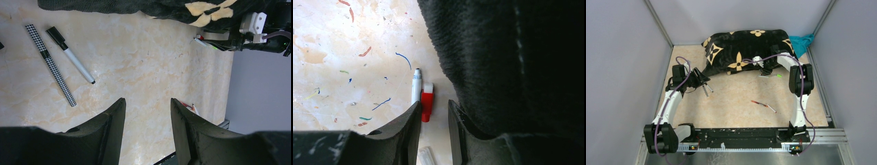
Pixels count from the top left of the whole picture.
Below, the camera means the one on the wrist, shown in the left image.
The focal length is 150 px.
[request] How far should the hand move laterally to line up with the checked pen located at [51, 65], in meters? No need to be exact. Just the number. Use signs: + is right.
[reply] -0.14
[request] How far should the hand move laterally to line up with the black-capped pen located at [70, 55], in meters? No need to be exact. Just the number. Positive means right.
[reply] -0.12
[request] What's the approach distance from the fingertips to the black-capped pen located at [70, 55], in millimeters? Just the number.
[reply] 96
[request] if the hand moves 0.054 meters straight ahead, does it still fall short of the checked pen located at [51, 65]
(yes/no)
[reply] Yes.
